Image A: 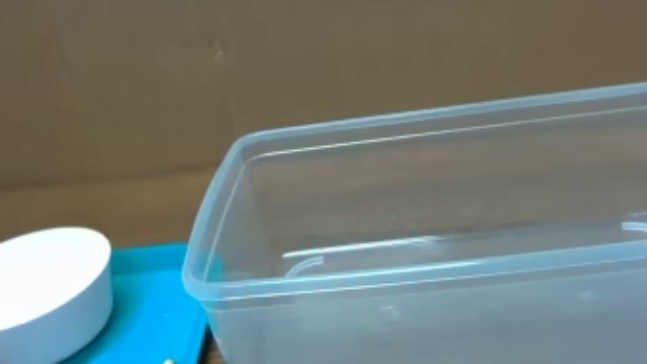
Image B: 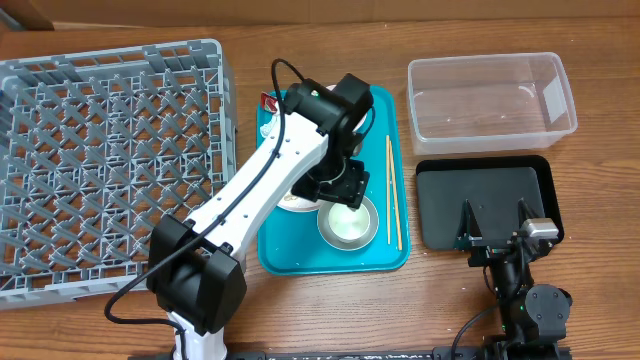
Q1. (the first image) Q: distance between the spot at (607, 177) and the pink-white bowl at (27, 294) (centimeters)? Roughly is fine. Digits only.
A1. 41

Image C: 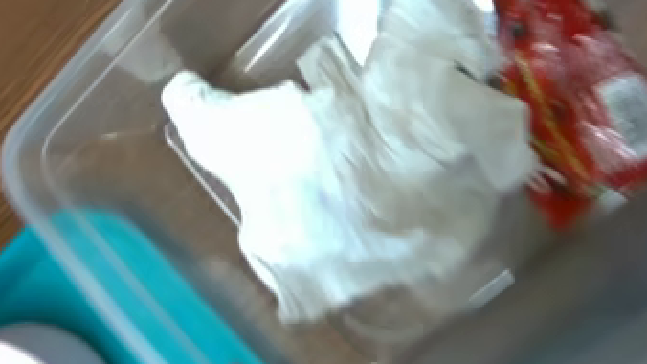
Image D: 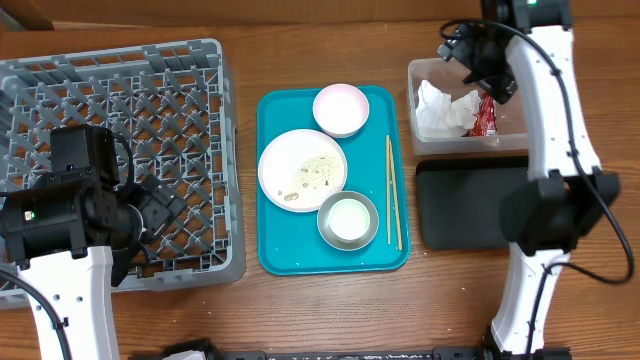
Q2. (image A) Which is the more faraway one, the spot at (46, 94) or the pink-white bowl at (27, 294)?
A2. spot at (46, 94)

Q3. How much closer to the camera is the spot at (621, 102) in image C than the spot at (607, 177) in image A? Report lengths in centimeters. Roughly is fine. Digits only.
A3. 19

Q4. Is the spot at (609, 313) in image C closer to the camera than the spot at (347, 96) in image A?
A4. yes

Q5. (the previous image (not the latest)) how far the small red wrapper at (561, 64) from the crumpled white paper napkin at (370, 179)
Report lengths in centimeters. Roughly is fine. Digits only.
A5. 9

